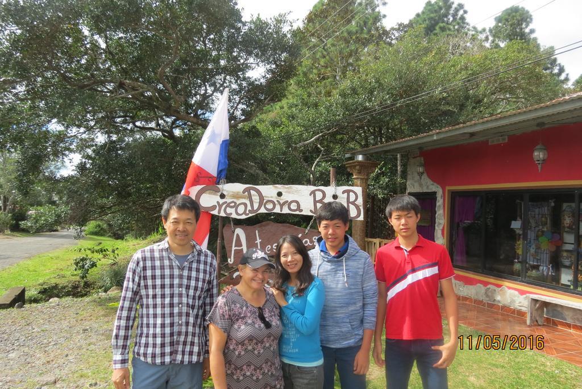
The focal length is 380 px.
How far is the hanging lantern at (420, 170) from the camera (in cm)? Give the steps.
Edges: (420, 160), (420, 178)
Real size ≈ 34.2 cm
Size in the image = 178 − 160 = 18 px
Distance from the camera = focal length × real size / size in the image = 380 × 34.2 / 18 = 722.0 cm
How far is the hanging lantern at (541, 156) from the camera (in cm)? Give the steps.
Edges: (540, 143), (539, 171)
Real size ≈ 38.4 cm
Size in the image = √((540 − 539)² + (171 − 143)²) = 28 px
Distance from the camera = focal length × real size / size in the image = 380 × 38.4 / 28 = 521.1 cm
